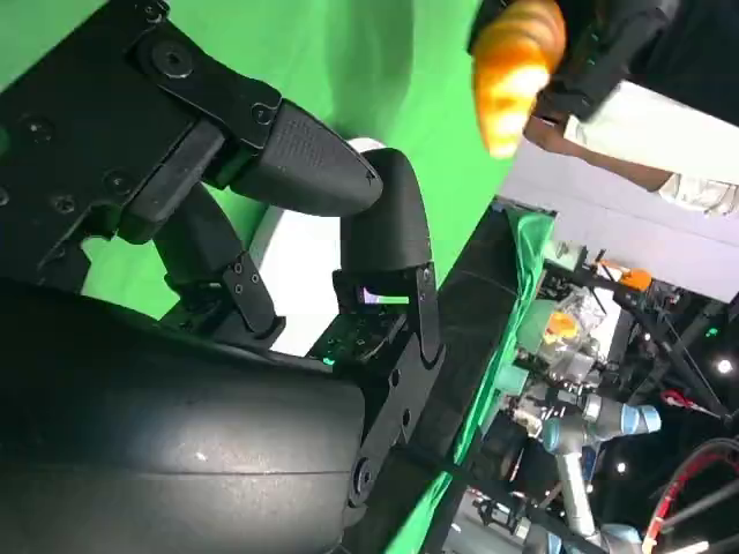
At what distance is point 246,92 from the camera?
87 mm

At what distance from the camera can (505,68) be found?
213 mm

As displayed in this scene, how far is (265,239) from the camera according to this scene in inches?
9.75

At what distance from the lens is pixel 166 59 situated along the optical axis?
3.01 inches

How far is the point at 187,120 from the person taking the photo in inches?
3.09

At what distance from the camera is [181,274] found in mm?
119

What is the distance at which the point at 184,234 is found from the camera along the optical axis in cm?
11.4

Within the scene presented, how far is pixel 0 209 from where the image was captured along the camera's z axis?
0.059 metres
